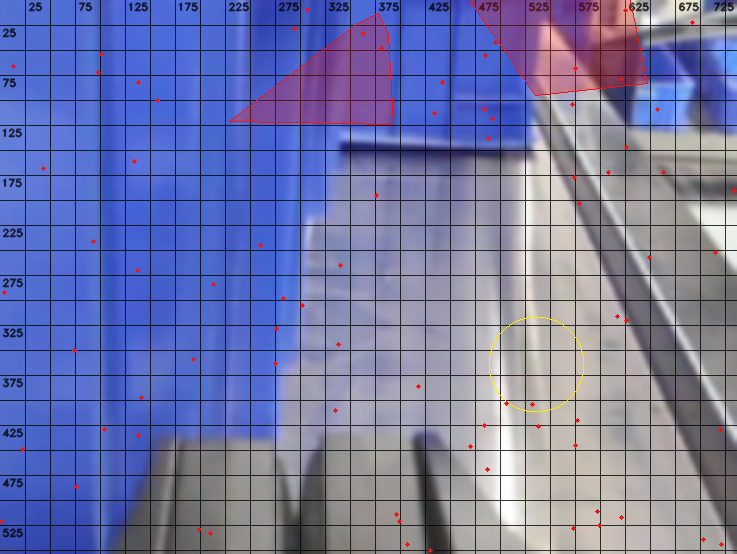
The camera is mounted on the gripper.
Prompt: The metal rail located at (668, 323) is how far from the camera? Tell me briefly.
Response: I'd estimate 0.389 meters.

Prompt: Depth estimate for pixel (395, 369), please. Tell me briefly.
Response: The camera is 0.382 meters from pixel (395, 369).

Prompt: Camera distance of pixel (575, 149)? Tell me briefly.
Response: Close to 0.588 meters.

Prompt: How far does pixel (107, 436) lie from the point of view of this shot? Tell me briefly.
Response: It's about 0.239 meters away.

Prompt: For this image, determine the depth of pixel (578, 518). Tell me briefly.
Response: About 0.307 meters.

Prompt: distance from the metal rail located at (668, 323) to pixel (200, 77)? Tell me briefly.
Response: Around 0.222 meters.

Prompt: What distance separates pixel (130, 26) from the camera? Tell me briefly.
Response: About 0.211 meters.

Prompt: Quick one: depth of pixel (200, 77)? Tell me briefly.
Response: That's 0.217 meters.

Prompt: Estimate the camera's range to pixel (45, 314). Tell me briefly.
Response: I'd estimate 0.233 meters.

